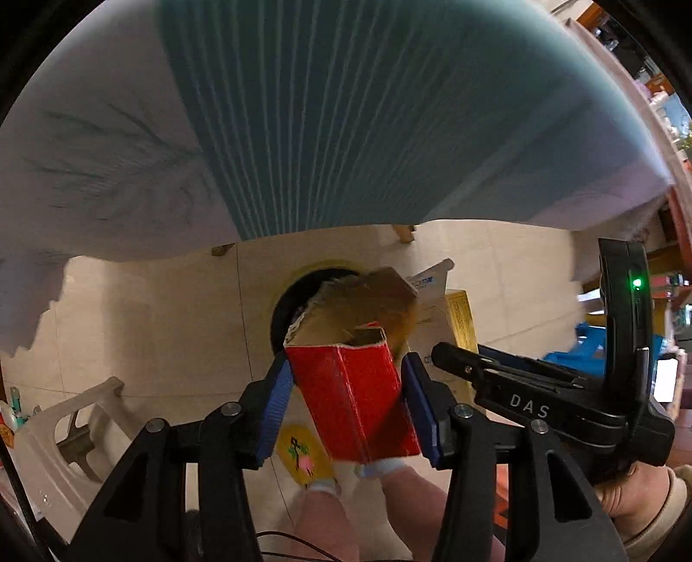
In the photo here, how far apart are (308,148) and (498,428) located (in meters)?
0.109

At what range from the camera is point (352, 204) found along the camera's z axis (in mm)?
124

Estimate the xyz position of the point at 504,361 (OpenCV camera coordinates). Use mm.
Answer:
(120, 51, 169)

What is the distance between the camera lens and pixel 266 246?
66.0cm

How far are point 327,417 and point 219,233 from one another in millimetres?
106

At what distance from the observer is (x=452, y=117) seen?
0.068 metres

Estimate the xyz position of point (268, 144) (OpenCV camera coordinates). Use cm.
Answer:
(-2.4, -4.6, 7.1)

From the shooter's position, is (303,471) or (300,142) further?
(303,471)

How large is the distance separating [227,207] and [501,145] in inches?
4.68

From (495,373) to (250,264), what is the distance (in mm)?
629

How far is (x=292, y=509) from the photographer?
56.8 cm

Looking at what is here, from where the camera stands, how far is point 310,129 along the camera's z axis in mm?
69

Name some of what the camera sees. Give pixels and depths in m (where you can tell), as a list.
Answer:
- beige plastic stool (74, 432)
- cloth (346, 130): 0.072 m
- red carton (355, 398): 0.104 m

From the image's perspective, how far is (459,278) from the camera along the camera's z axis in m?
0.728

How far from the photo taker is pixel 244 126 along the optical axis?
61 mm

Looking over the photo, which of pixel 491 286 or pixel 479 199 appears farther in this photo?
pixel 491 286

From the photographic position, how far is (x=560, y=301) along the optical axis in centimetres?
80.4

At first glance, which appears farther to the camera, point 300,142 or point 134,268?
point 134,268
